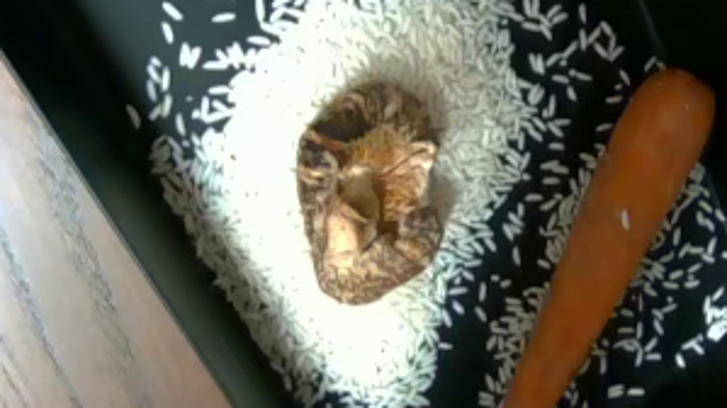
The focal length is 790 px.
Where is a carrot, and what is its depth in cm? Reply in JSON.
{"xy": [655, 151], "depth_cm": 25.2}
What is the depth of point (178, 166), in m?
0.231
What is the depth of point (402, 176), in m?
0.235
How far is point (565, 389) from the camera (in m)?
0.288
